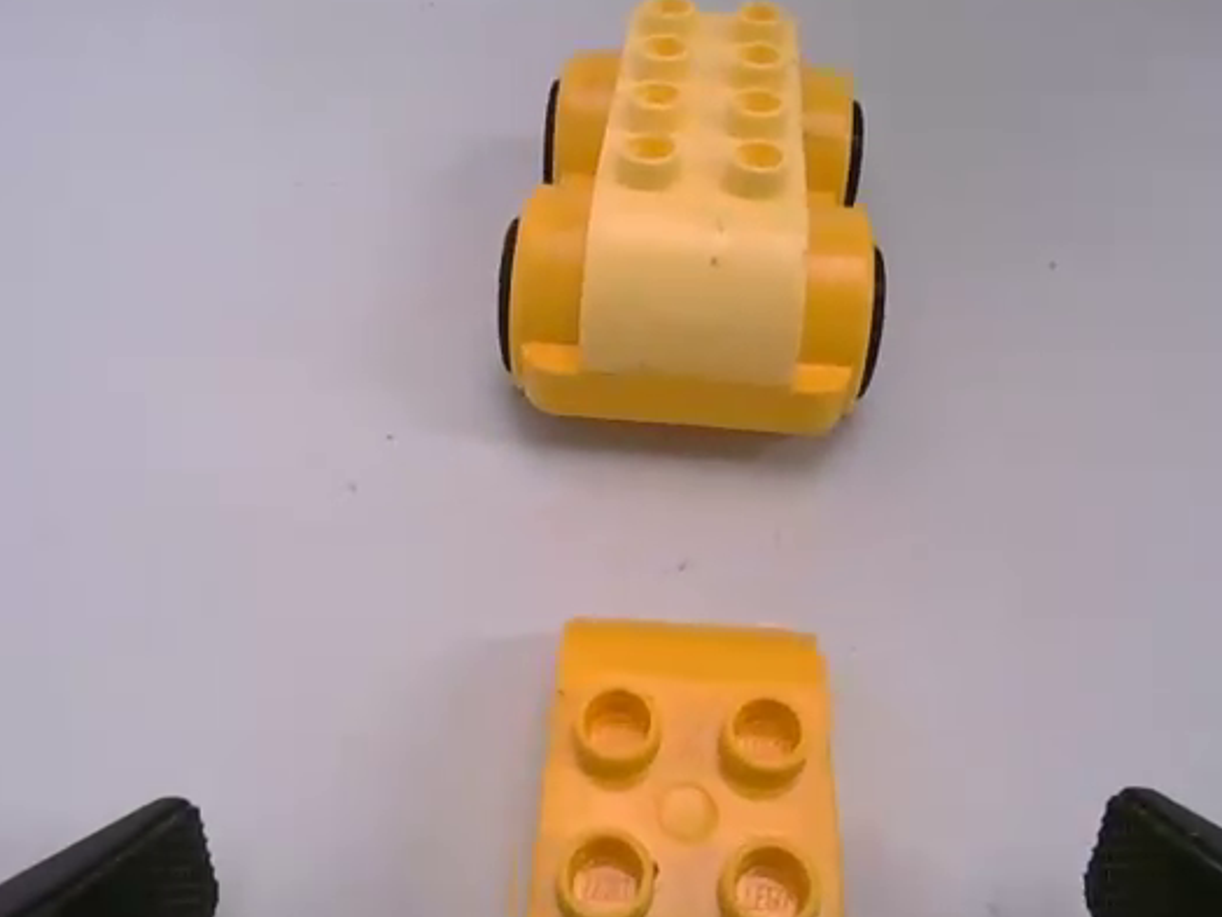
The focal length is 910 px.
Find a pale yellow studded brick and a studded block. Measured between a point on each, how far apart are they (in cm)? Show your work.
Pale yellow studded brick: at (698, 229), depth ~ 13.1 cm
Studded block: at (684, 843), depth ~ 9.2 cm
Offset in the image plane ~ 7.5 cm
Depth offset = 13.1 - 9.2 = 3.9 cm
Total distance = sqrt(offset in the image plane**2 + depth offset**2) = sqrt(7.5**2 + 3.9**2) = 8.5 cm
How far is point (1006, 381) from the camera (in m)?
0.169
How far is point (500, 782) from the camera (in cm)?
11.8
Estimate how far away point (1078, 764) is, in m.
0.123
